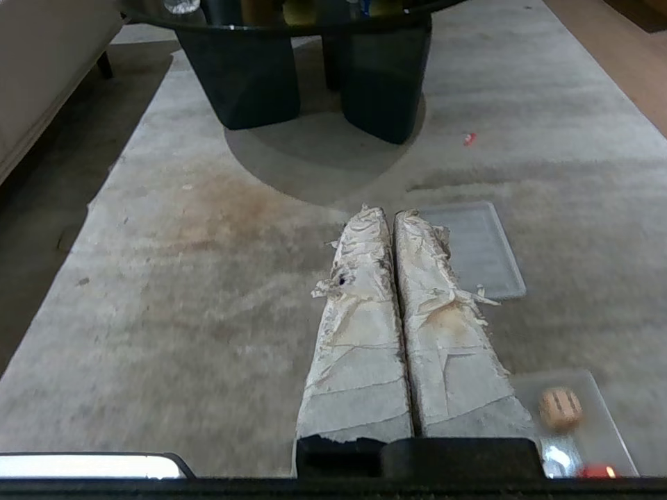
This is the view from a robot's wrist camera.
distance camera to the spot at pixel 633,344 (m): 0.782
distance camera to the spot at pixel 212,435 (m): 0.743
distance camera to the spot at pixel 556,147 (m): 1.197
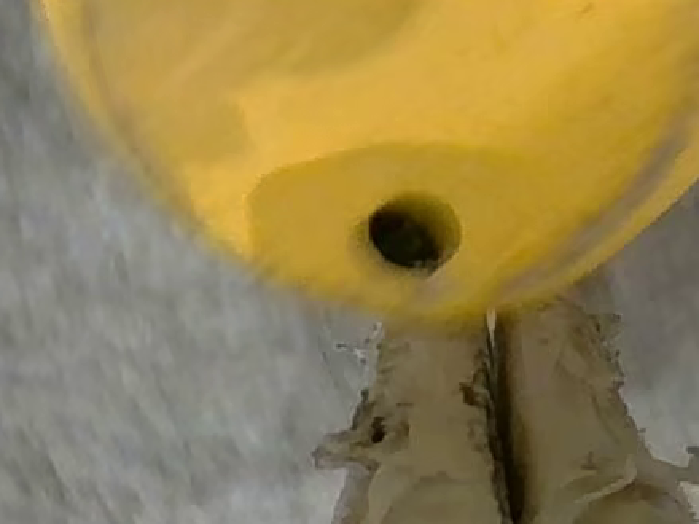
distance camera to the spot at pixel 155,74 (m): 0.090
distance camera to the spot at pixel 212,489 (m): 0.188
distance camera to the spot at pixel 271,465 (m): 0.182
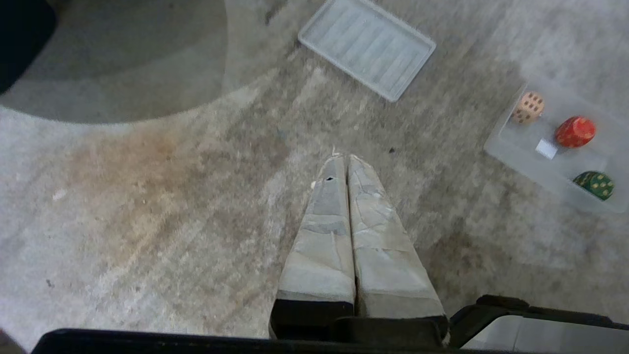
distance camera to the spot at pixel 95,235 (m): 0.628
distance camera to the spot at pixel 206,85 (m): 0.706
distance camera to the spot at pixel 43,26 (m): 0.695
